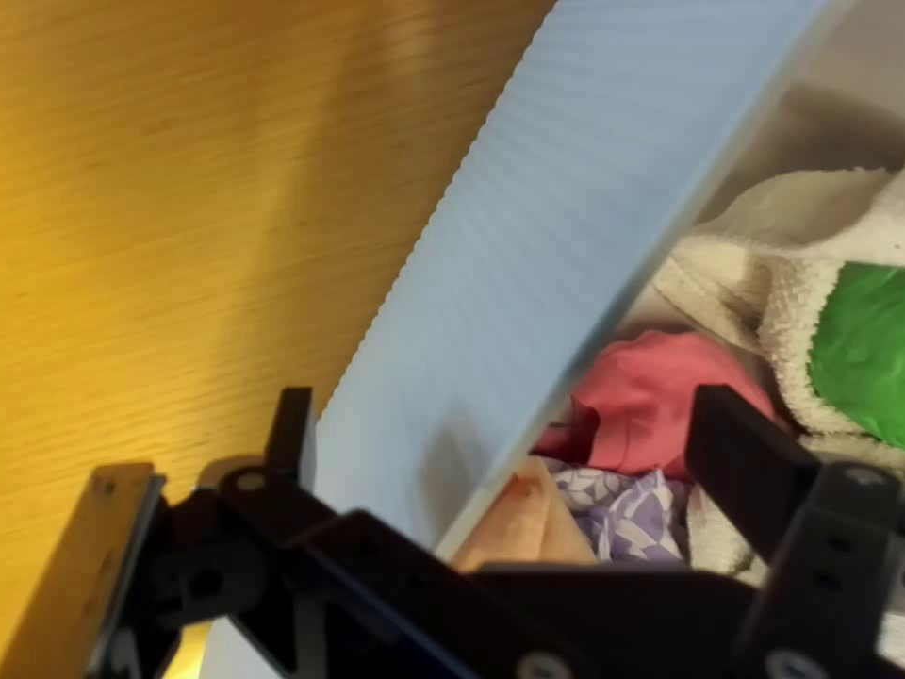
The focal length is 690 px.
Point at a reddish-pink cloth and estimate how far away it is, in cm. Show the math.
Position in the image: (649, 371)
Endpoints: (570, 460), (734, 358)
Size in pixels = √((734 − 570)² + (460 − 358)²) = 193 px
True size ≈ 8.0 cm
Depth = focal length × true size / size in pixels = 690 × 8.0 / 193 = 28.6 cm
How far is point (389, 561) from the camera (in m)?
0.086
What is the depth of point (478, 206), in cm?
23.7
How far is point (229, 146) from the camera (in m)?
0.269
